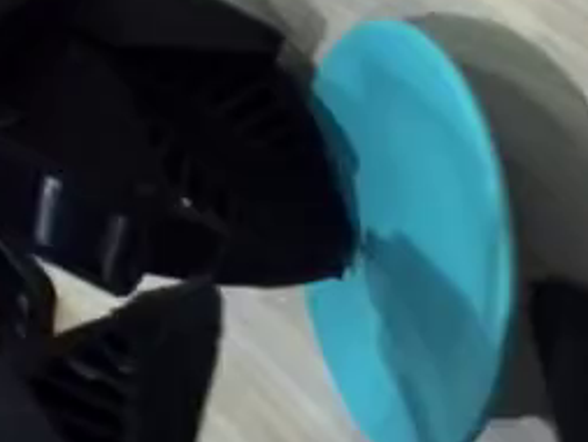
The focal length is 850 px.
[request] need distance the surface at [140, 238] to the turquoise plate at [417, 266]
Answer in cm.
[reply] 6.9 cm
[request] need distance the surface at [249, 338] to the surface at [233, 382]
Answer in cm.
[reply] 2.6 cm
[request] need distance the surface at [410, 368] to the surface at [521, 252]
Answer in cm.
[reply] 4.3 cm
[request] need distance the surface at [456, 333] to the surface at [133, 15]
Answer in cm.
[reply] 12.0 cm
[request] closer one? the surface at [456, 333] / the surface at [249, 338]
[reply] The surface at [456, 333]
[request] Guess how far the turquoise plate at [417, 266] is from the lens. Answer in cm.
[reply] 21.7 cm
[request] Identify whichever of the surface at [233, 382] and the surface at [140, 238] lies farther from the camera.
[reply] The surface at [233, 382]
